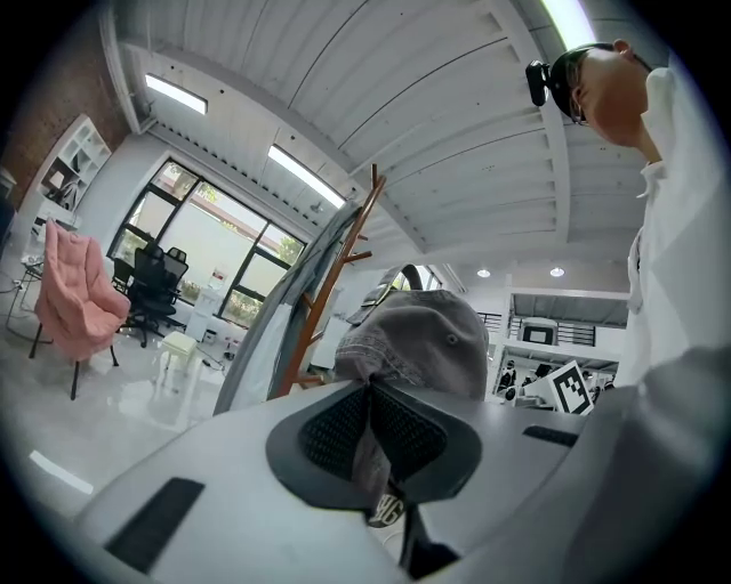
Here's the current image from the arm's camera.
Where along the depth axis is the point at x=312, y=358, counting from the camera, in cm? 328.0 cm
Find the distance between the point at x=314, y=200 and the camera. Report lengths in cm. 274.8 cm
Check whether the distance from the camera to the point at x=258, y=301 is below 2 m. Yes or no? No
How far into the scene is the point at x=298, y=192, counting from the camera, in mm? 2654 mm
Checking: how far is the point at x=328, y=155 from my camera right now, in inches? 62.8 in
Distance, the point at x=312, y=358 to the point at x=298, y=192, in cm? 315.9 cm
